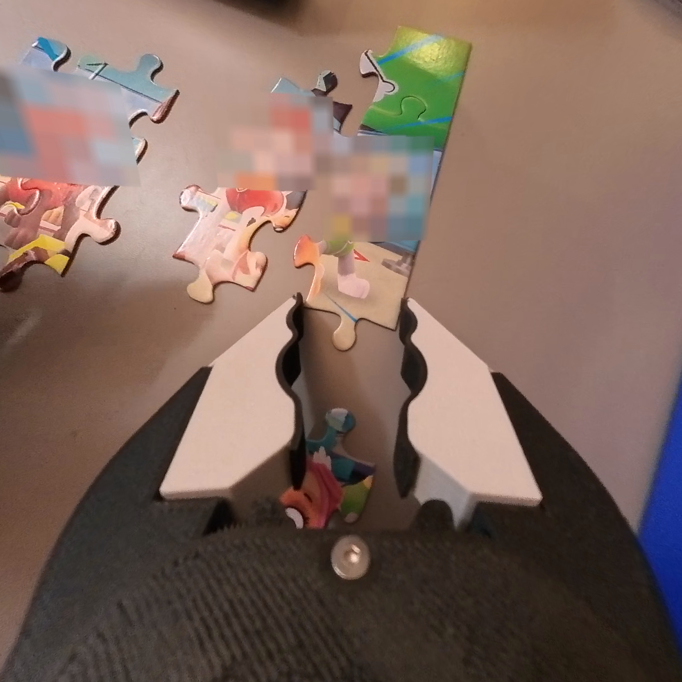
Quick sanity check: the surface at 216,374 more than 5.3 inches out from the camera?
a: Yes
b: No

b

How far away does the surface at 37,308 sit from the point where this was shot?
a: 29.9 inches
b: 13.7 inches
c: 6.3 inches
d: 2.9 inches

c

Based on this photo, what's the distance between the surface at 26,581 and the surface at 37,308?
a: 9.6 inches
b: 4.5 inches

b

